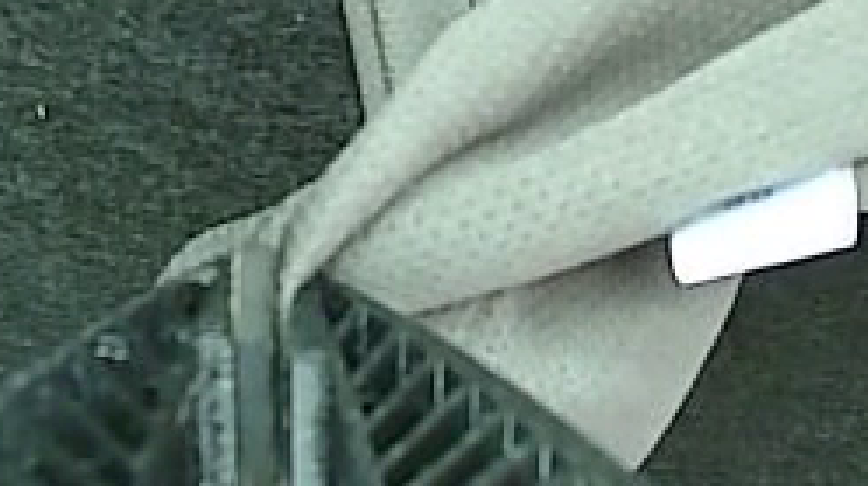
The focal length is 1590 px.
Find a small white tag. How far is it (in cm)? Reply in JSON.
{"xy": [768, 236], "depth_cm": 15.0}
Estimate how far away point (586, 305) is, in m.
0.159
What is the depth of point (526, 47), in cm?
14.4
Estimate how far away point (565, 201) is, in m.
0.143
